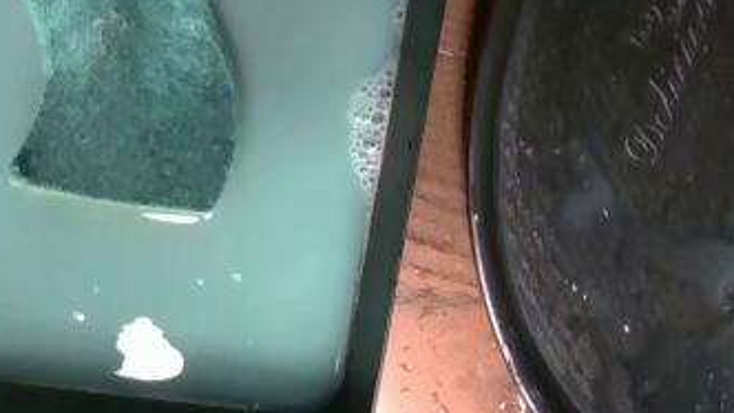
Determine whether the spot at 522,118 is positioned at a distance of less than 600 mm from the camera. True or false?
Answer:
true
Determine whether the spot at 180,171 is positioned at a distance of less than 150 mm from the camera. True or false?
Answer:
false
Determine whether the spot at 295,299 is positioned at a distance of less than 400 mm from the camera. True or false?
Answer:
true
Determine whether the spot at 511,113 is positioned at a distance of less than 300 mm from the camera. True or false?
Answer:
true
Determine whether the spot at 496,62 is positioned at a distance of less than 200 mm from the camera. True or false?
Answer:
false
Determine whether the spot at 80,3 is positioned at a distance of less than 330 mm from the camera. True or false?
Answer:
true
